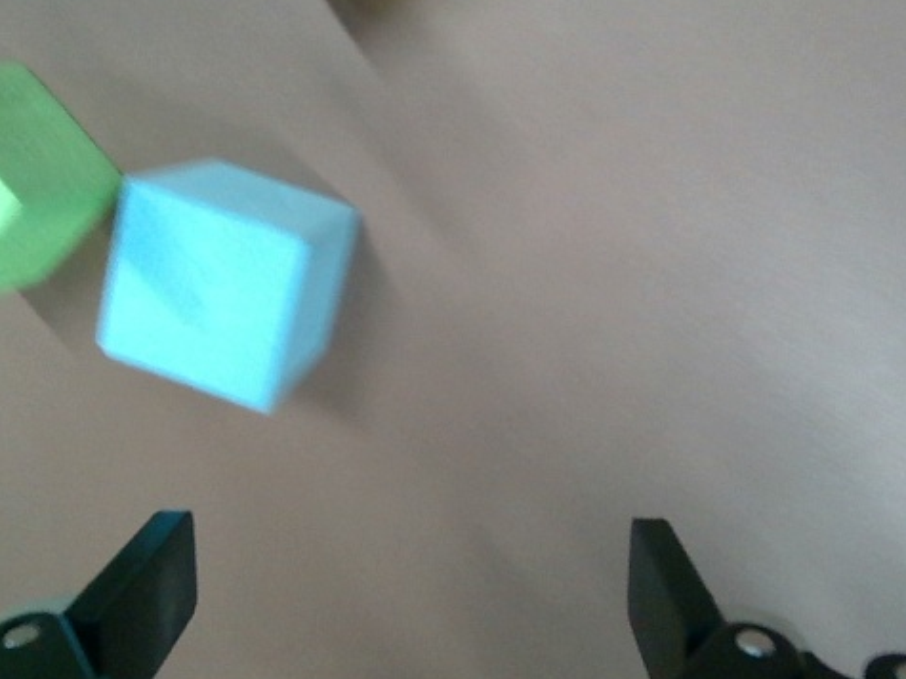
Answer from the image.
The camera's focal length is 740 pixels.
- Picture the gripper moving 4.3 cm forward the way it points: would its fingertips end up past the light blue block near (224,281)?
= no
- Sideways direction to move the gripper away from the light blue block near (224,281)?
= right
